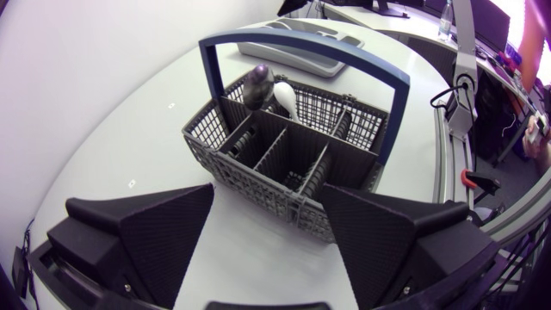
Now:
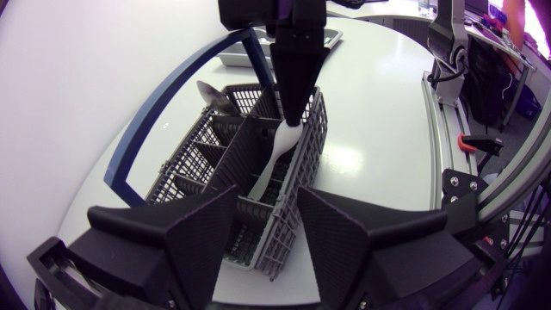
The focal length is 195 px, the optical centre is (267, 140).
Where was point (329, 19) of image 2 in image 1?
[351, 26]
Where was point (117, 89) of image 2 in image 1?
[124, 59]
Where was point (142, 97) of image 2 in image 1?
[149, 71]
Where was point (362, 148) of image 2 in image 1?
hidden
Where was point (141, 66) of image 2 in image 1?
[153, 39]
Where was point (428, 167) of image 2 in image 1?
[430, 194]
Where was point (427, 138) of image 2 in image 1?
[433, 165]
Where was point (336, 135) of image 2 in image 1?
hidden
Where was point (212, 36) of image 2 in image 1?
[229, 20]
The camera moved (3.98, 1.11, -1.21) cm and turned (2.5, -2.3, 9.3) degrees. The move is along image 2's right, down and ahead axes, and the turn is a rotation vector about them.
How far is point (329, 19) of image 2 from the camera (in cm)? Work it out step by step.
In image 1: (351, 26)
Lens distortion: too large to triangulate
Depth: about 76.2 cm
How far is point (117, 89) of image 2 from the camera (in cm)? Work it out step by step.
In image 1: (124, 59)
Lens distortion: too large to triangulate
Depth: about 54.8 cm
